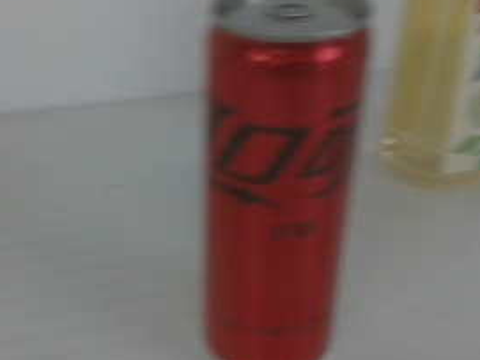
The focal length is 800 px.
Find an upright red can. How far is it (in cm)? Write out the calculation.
Pixel: (284, 176)
Endpoints: (207, 173), (349, 183)
Size in pixels = sqrt((349 - 207)**2 + (183 - 173)**2) = 142 px
Real size ~ 5.0 cm
Distance = focal length * real size / size in pixels = 800 * 5.0 / 142 = 28.2 cm
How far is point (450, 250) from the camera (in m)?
0.412
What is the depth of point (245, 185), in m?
0.277
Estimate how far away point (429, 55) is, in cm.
42.3
